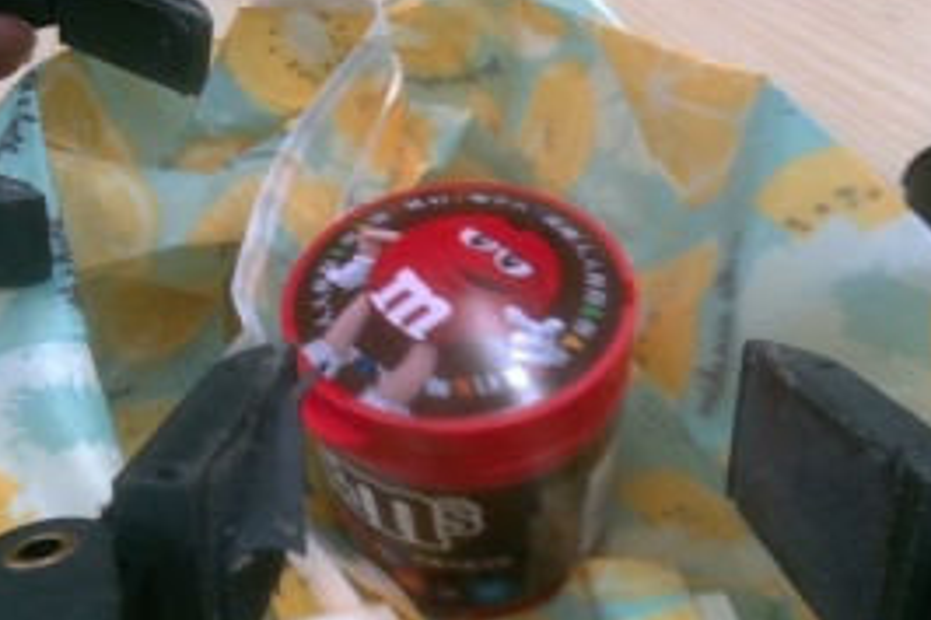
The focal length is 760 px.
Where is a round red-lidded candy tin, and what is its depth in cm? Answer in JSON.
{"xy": [460, 302], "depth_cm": 13.1}
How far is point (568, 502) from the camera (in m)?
0.138
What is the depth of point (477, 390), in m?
0.120
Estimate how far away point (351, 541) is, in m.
0.157
